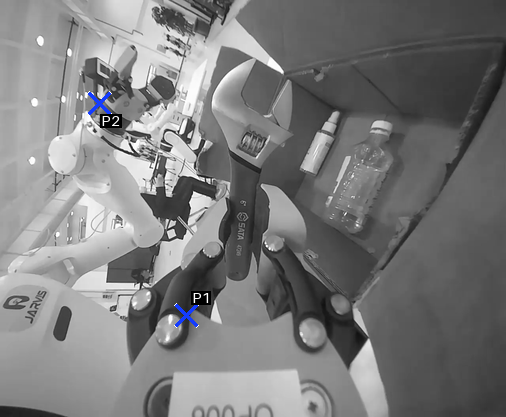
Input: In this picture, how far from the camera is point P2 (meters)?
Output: 0.345 m
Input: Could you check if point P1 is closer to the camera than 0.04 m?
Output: No
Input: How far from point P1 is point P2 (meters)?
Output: 0.442 m
